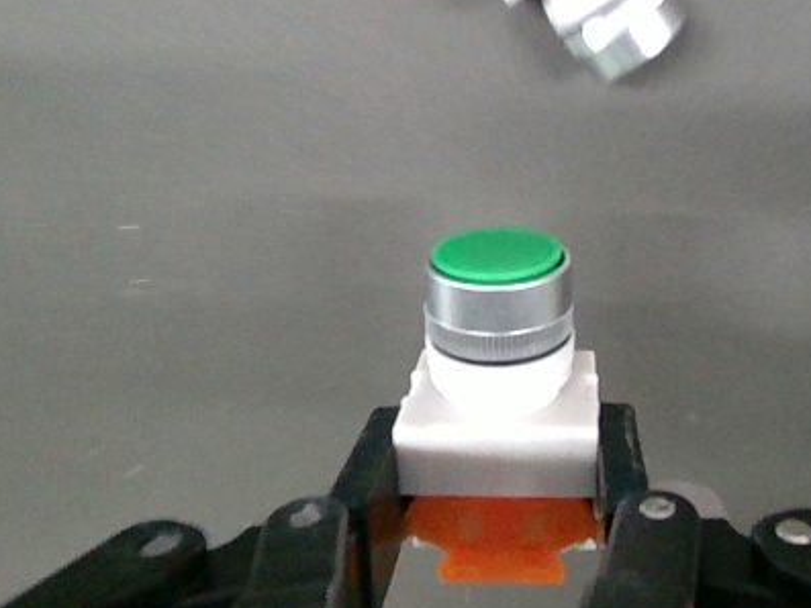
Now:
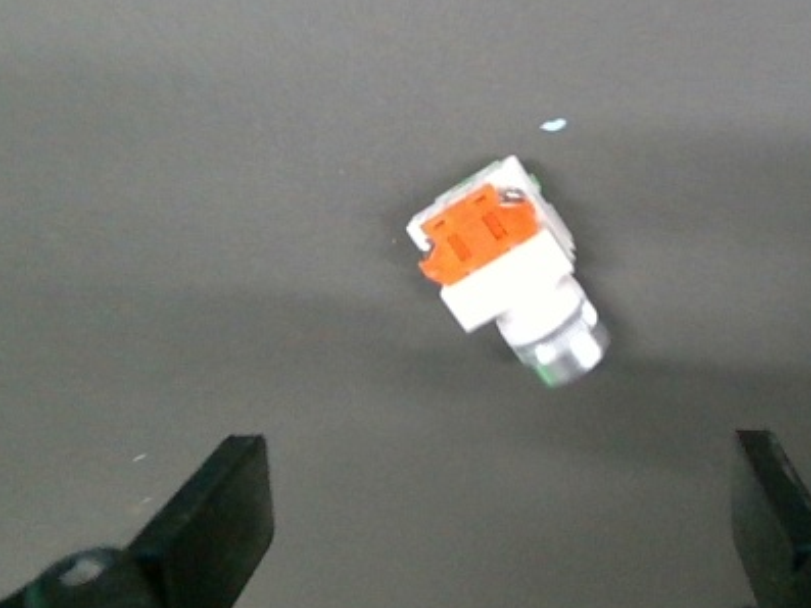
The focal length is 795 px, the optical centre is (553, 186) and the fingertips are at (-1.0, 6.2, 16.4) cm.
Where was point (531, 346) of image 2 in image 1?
[584, 21]
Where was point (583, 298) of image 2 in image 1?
out of view
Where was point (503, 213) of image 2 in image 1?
out of view
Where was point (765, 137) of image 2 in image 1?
out of view
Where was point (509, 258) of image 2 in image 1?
out of view
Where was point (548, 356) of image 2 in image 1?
[605, 37]
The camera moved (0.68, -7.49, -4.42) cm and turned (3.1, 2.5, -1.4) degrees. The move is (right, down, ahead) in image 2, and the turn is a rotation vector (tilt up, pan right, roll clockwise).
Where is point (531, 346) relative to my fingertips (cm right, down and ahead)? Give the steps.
In image 1: (584, 21)
Lens distortion: small
Without the rotation = (584, 21) rotated by (-3.1, -2.5, 1.4) degrees = (553, 66)
Parallax in y = 66 - 346 = -280 px
Pixels from centre = 66 - 186 = -120 px
Depth = (focal length × move down - pixels from centre × move ahead) / parallax = (795 × (-7.49) - (-120) × (-4.42)) / (-280) = (-5954.55 - 530.4) / (-280) = -6484.95 / (-280) = 23.2 cm
Right of the camera = (x - centre x) × depth / focal length = (531 - 553) × 23.2 / 795 = -0.6 cm
Down from the camera = (y - centre y) × depth / focal length = (346 - 186) × 23.2 / 795 = 4.7 cm
From the fingertips = (right, down, depth) - fingertips = (-0.6, 4.7, 23.2) - (-1.0, 6.2, 16.4) = (0.4, -1.5, 6.8) cm
Would closing now pinch that exact spot? no
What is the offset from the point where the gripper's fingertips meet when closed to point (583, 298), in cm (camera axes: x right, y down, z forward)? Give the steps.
In image 1: out of view, so can't triangulate
Depth by eye ≈ 23.5 cm
Right of the camera = (x - centre x) × depth / focal length = (583 - 553) × 23.5 / 795 = 0.9 cm
Down from the camera = (y - centre y) × depth / focal length = (298 - 186) × 23.5 / 795 = 3.3 cm
From the fingertips = (right, down, depth) - fingertips = (0.9, 3.3, 23.5) - (-1.0, 6.2, 16.4) = (1.9, -2.9, 7.1) cm
Would closing now pinch that exact spot? no
